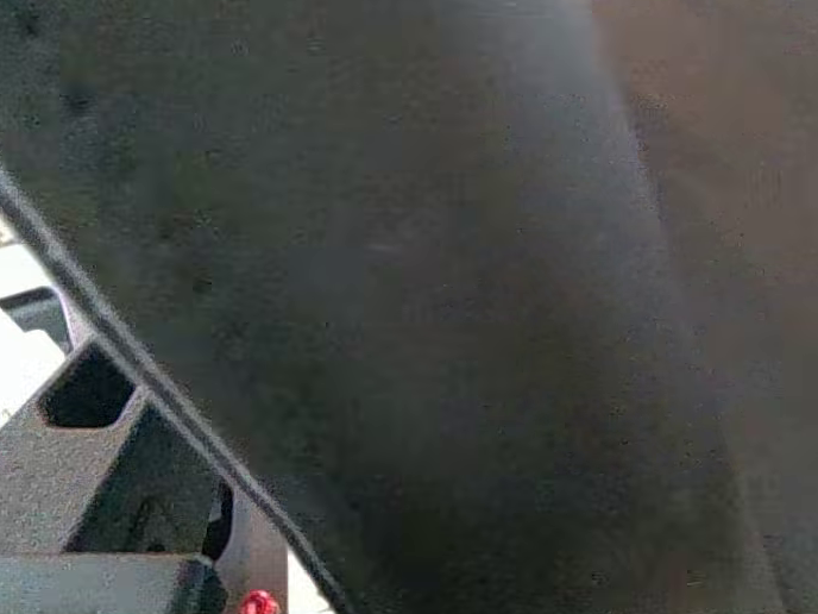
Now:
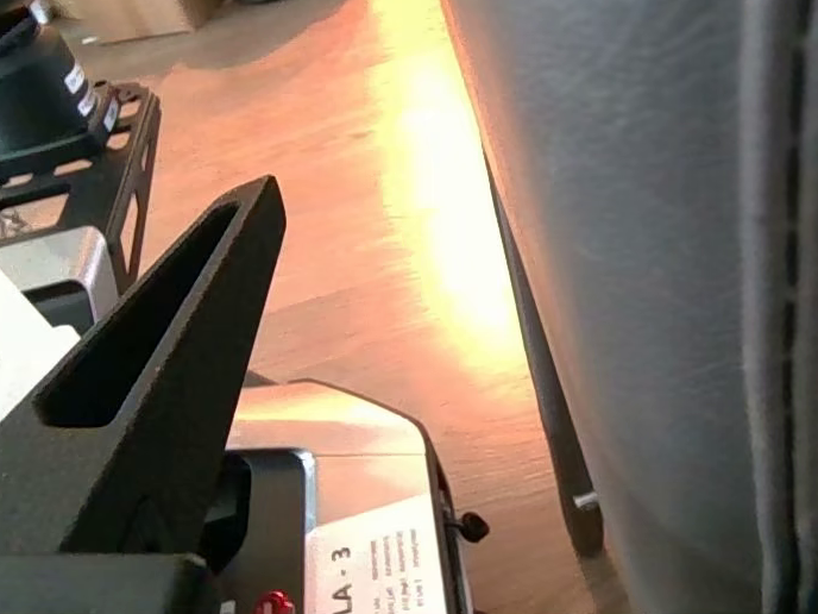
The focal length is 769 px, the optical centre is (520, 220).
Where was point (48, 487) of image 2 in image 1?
on the gripper
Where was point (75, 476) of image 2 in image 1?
on the gripper
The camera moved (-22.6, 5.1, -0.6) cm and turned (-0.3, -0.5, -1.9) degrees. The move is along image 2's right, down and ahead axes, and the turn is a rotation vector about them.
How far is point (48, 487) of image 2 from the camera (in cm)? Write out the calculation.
Same point in image 1: it moves with the camera, so can't triangulate
Depth ≈ 6.8 cm
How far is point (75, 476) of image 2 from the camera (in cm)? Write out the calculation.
Same point in image 1: it moves with the camera, so can't triangulate
Depth ≈ 6.9 cm
